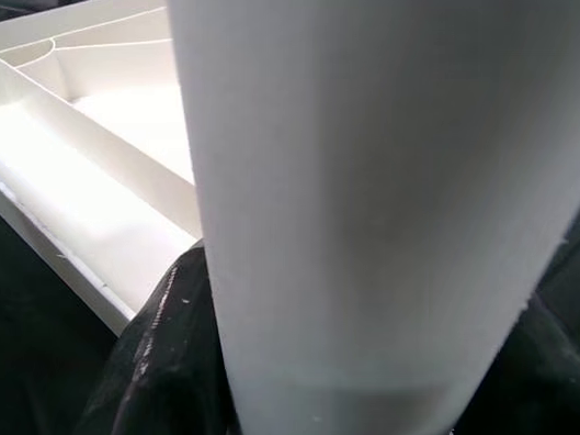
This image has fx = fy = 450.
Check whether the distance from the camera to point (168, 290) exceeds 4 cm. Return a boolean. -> true
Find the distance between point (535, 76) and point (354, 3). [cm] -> 2.0
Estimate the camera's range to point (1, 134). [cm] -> 21.6
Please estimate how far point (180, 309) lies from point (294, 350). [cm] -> 1.8
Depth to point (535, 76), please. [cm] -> 4.5
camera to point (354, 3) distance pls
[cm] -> 4.2
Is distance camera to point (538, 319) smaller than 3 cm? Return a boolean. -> false
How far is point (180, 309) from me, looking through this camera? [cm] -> 6.3
